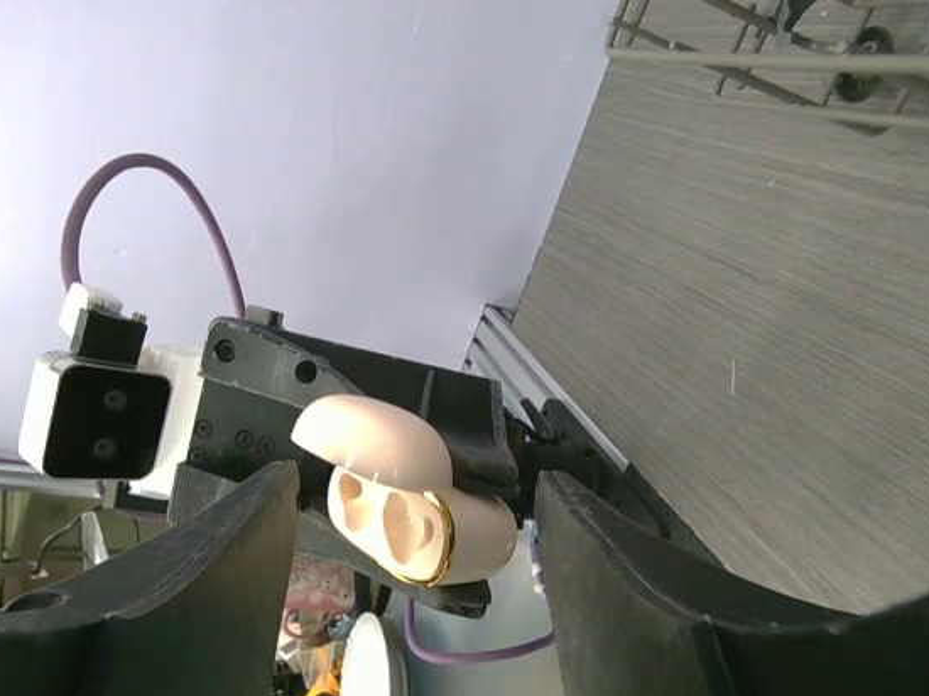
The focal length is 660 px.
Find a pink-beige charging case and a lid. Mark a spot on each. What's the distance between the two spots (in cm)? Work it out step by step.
Pink-beige charging case: at (433, 532), depth ≈ 14.4 cm
Lid: at (369, 438), depth ≈ 14.3 cm
Gap across the image ≈ 2.5 cm
Depth gap = 14.4 - 14.3 = 0.1 cm
Total distance = √(gap across the image² + depth gap²) = √(2.5² + 0.1²) = 2.5 cm
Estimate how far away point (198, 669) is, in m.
0.086
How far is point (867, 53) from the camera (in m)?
0.355
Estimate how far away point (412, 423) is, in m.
0.148
